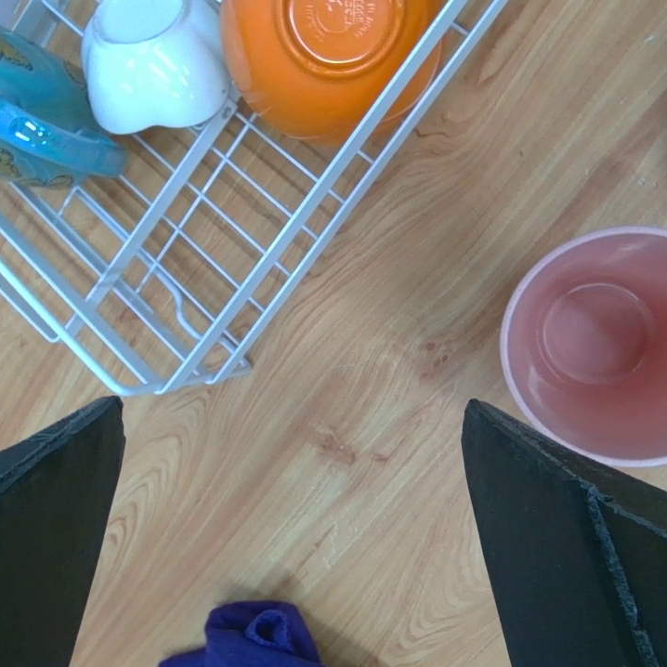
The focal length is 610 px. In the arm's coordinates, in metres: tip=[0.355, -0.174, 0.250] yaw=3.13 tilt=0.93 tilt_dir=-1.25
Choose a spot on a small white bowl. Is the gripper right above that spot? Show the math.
Small white bowl: pixel (152, 62)
Spot straight below the gripper: (451, 367)
Error right in the picture ~ -0.137 m
Error up in the picture ~ 0.159 m
Picture right, in the arm's axes = (cos(yaw), sin(yaw)) = (cos(3.13), sin(3.13)) = (-1.000, 0.012)
Picture up, in the arm's axes = (-sin(yaw), cos(yaw)) = (-0.012, -1.000)
Move = error right * picture right + error up * picture up = -0.137 * (-1.000, 0.012) + 0.159 * (-0.012, -1.000) = (0.135, -0.161) m
New position = tip + move = (0.355, -0.174) + (0.135, -0.161) = (0.490, -0.335) m
Distance to move = sqrt(0.135**2 + (-0.161)**2) = 0.210 m
Lined up (within 0.02 m)? 0.210 >= 0.02, so no
